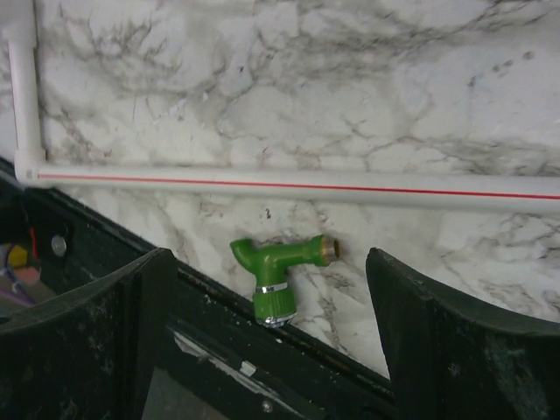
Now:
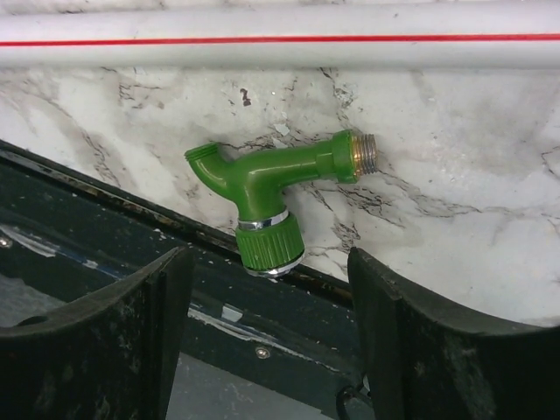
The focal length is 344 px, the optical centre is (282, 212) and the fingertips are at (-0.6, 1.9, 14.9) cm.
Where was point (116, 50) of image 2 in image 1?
[203, 186]
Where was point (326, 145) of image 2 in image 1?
[311, 242]
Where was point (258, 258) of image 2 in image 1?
[263, 311]
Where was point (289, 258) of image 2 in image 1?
[283, 313]
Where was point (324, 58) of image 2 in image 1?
[311, 195]
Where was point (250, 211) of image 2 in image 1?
[263, 280]
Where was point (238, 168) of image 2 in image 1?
[259, 254]
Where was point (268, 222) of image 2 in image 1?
[272, 288]
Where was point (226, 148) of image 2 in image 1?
[255, 242]
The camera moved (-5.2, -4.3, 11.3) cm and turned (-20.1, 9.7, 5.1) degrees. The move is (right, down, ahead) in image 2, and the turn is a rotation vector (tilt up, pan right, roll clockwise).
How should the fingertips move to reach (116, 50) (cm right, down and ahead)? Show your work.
Match in image 1: (203, 186)
Lens distortion: small, but the point shifts too little to triangulate reliably
Estimated depth ≈ 16.9 cm
Right of the camera ≈ -8.3 cm
Down from the camera ≈ -8.1 cm
From the fingertips = (right, down, depth) - fingertips = (-8.3, -8.1, 16.9) - (-0.6, 1.9, 14.9) = (-7.7, -10.0, 2.0) cm
Would the fingertips close on that exact spot? no
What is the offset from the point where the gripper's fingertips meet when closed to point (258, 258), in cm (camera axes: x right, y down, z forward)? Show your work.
Match in image 1: (263, 311)
Lens distortion: small
Without the rotation = (263, 311) rotated by (20.1, -9.7, -5.1) degrees = (208, 192)
Disparity in y = 192 - 258 = -66 px
Pixels from centre = 192 - 212 = -20 px
Depth = (focal length · move down - pixels from centre · move ahead) / disparity = (344 · (-4.3) - (-20) · 11.3) / (-66) = (-1479.2 - (-226)) / (-66) = -1253.2 / (-66) = 19.0 cm
Right of the camera = (x - centre x) · depth / focal length = (258 - 282) · 19.0 / 344 = -1.3 cm
Down from the camera = (y - centre y) · depth / focal length = (258 - 212) · 19.0 / 344 = 2.5 cm
From the fingertips = (right, down, depth) - fingertips = (-1.3, 2.5, 19.0) - (-0.6, 1.9, 14.9) = (-0.7, 0.6, 4.1) cm
Would the fingertips close on that exact spot? no
